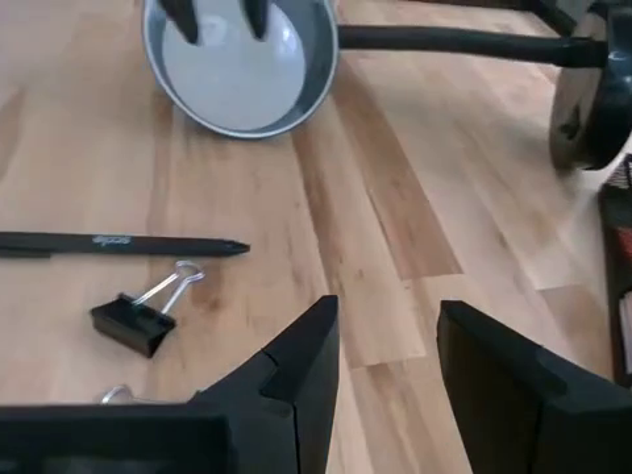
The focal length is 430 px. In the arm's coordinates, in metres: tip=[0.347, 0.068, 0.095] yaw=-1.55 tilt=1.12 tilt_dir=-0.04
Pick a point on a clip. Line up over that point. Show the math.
Clip: at (138, 317)
Spot straight below the gripper: (347, 446)
Error right in the picture ≈ -0.101 m
Error up in the picture ≈ 0.049 m
Picture right, in the arm's axes = (cos(yaw), sin(yaw)) = (cos(-1.55), sin(-1.55)) = (0.021, -1.000)
Picture up, in the arm's axes = (-sin(yaw), cos(yaw)) = (1.000, 0.021)
Move = error right · picture right + error up · picture up = -0.101 · (0.021, -1.000) + 0.049 · (1.000, 0.021) = (0.047, 0.102) m
New position = tip + move = (0.347, 0.068) + (0.047, 0.102) = (0.394, 0.170) m
Distance to move = √(0.047² + 0.102²) = 0.112 m
Lined up before moving (within 0.02 m)? 0.112 ≥ 0.02, so no
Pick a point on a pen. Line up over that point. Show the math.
Pen: at (102, 242)
Spot straight below the gripper: (347, 446)
Error right in the picture ≈ -0.134 m
Error up in the picture ≈ 0.092 m
Picture right, in the arm's axes = (cos(yaw), sin(yaw)) = (cos(-1.55), sin(-1.55)) = (0.021, -1.000)
Picture up, in the arm's axes = (-sin(yaw), cos(yaw)) = (1.000, 0.021)
Move = error right · picture right + error up · picture up = -0.134 · (0.021, -1.000) + 0.092 · (1.000, 0.021) = (0.089, 0.136) m
New position = tip + move = (0.347, 0.068) + (0.089, 0.136) = (0.436, 0.204) m
Distance to move = √(0.089² + 0.136²) = 0.163 m
Lined up before moving (within 0.02 m)? 0.163 ≥ 0.02, so no
